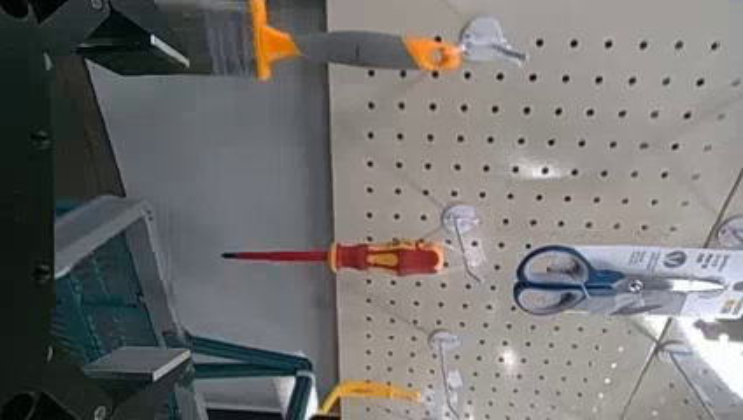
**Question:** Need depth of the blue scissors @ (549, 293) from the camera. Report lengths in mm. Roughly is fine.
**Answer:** 342 mm

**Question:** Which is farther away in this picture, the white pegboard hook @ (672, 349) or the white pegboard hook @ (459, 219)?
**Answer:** the white pegboard hook @ (672, 349)

